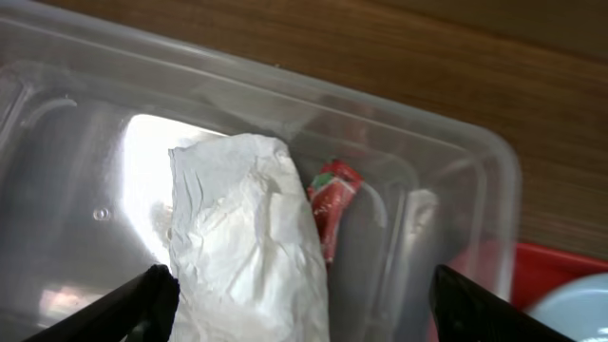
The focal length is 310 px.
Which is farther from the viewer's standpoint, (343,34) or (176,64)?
(343,34)

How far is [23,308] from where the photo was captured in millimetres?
201

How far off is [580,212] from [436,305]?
0.711 ft

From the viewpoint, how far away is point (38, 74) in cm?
21.1

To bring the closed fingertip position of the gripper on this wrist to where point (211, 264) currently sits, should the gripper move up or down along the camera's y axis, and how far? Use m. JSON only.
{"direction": "down", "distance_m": 0.019}

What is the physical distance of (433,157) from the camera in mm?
194

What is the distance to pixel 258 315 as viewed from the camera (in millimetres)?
170

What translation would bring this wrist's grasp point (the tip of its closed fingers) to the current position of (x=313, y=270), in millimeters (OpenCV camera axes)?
(6, 22, 79)

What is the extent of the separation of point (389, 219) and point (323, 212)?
1.93 inches

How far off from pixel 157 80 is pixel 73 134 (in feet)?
0.245

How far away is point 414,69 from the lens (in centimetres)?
24.1

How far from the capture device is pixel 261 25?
0.789ft

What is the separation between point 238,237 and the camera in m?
0.175

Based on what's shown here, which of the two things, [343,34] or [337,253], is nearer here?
[337,253]

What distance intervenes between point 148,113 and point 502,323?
0.234 meters

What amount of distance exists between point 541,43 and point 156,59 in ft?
0.964

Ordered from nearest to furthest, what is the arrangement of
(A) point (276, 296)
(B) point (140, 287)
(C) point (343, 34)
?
(B) point (140, 287) → (A) point (276, 296) → (C) point (343, 34)

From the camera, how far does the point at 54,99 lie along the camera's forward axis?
22.0 centimetres

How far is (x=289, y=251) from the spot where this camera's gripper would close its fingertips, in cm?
7.6

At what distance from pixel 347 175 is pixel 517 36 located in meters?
0.188

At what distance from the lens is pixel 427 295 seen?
0.184 m

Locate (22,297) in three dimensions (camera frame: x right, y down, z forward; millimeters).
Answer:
(-186, 83, 201)

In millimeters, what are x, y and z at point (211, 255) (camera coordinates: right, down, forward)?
(-54, 48, 177)

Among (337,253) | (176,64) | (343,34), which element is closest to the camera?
(176,64)

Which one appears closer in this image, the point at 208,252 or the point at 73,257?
the point at 208,252

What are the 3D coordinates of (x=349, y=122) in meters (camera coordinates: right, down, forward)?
(0.027, -0.031, 0.189)

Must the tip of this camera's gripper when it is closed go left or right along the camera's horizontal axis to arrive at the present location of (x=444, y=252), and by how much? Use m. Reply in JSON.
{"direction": "right", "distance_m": 0.086}
